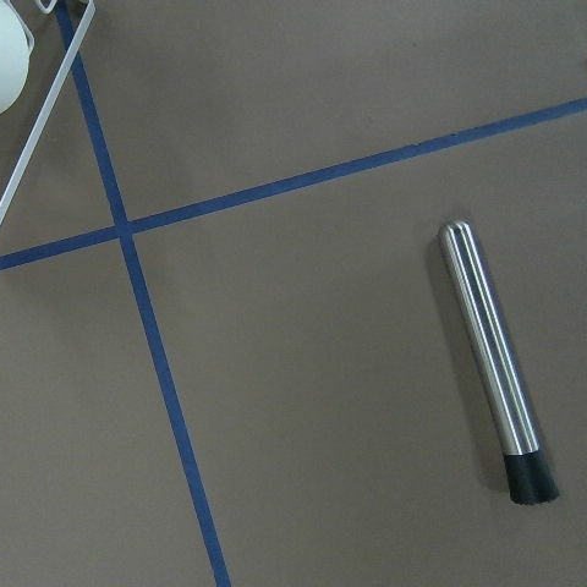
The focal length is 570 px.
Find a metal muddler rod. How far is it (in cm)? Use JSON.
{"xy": [531, 482], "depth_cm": 40.0}
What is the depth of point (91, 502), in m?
0.402
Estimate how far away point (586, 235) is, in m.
0.443
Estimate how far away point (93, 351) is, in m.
0.412
